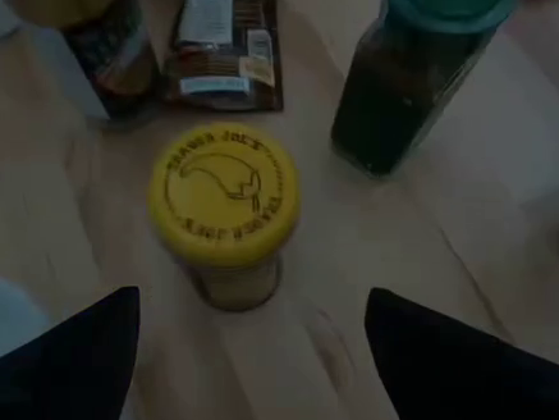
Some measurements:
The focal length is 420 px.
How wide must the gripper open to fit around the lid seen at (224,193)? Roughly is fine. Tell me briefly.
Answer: Best guess: 46 millimetres.
